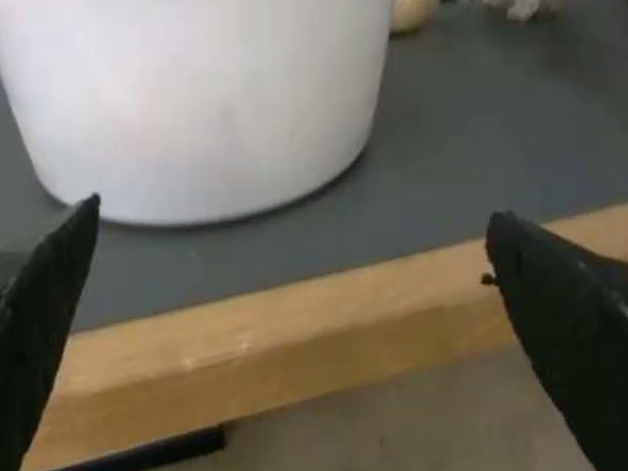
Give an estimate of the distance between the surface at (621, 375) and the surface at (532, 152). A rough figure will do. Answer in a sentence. My estimate is 20 cm.
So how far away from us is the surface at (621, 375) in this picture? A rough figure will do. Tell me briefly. Maybe 9 cm.
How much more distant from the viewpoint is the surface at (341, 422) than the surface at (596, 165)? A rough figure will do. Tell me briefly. Just about 94 cm.
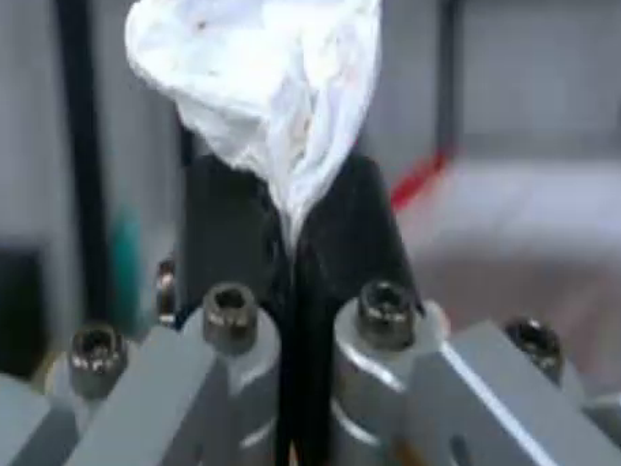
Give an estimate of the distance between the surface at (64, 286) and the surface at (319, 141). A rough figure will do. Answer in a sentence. My estimate is 83 cm.
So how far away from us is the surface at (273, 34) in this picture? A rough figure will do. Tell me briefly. Maybe 12 cm.
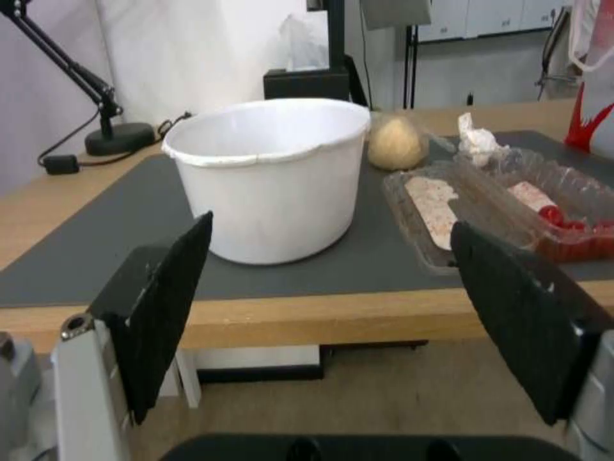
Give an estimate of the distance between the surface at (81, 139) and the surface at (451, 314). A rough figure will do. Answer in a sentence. My estimate is 101 cm.
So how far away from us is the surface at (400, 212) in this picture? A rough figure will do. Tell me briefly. Maybe 37 cm.
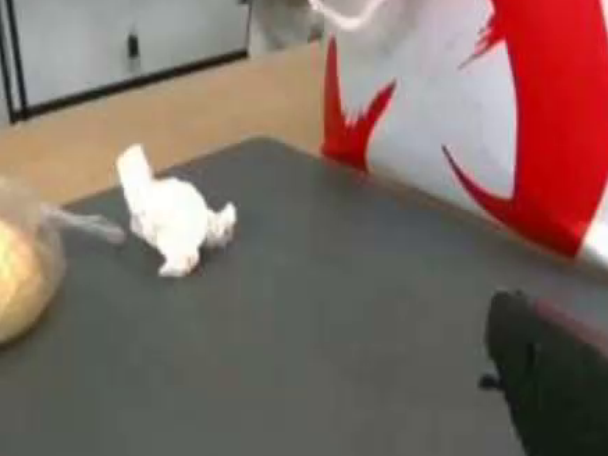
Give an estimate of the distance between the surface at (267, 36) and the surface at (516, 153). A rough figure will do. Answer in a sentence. My estimate is 209 cm.
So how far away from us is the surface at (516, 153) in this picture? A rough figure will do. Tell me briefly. Maybe 43 cm.
